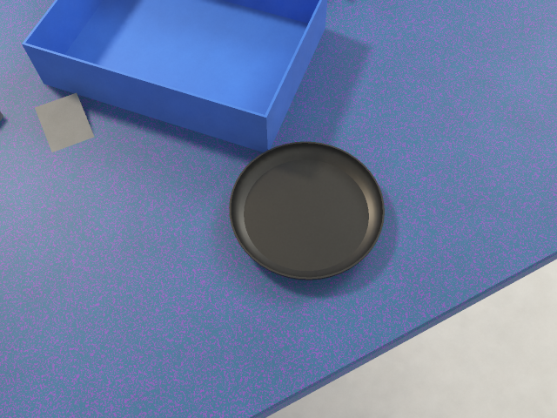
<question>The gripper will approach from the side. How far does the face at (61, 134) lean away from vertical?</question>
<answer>Around 76°.</answer>
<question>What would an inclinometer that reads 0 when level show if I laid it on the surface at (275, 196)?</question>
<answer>Around 0°.</answer>
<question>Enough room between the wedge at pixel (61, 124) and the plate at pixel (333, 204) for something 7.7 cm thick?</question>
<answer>Yes.</answer>
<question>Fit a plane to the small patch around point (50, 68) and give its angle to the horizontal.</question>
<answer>Around 90°.</answer>
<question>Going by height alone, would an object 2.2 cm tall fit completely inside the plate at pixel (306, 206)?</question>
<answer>No.</answer>
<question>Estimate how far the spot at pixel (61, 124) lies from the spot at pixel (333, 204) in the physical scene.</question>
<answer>Around 28.2 cm.</answer>
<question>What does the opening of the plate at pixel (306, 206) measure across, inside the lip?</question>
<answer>Around 13.6 cm.</answer>
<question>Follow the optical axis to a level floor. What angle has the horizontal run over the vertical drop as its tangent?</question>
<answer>Around 28°.</answer>
